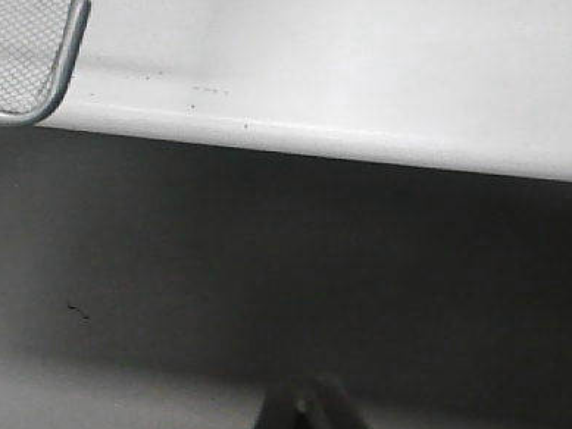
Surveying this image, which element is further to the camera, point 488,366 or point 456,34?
point 488,366

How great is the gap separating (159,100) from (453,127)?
161 millimetres

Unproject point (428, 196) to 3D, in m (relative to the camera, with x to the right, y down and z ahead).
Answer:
(0.230, -0.029, 1.163)

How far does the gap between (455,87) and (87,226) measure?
0.929 m

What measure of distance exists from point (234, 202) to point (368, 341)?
31.8cm

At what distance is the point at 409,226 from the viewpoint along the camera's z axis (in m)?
1.150

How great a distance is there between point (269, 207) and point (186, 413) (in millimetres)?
350

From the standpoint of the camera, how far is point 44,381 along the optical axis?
112.9 cm

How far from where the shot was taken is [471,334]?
3.546 ft

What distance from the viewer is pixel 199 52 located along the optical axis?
41.3 centimetres

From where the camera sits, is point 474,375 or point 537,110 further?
point 474,375

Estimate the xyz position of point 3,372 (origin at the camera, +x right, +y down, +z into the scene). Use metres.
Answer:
(-0.442, 0.248, 1.141)

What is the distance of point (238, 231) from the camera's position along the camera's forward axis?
1180mm

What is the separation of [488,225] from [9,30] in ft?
2.826

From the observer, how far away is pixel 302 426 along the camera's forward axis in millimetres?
94

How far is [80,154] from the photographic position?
1.260m

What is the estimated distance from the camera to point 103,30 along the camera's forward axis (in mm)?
424

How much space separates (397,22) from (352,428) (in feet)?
1.133

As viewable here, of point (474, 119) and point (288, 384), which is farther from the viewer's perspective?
point (288, 384)

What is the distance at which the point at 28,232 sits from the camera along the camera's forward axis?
4.010 ft

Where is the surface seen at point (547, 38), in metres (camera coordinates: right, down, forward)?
(0.141, -0.094, 0.393)
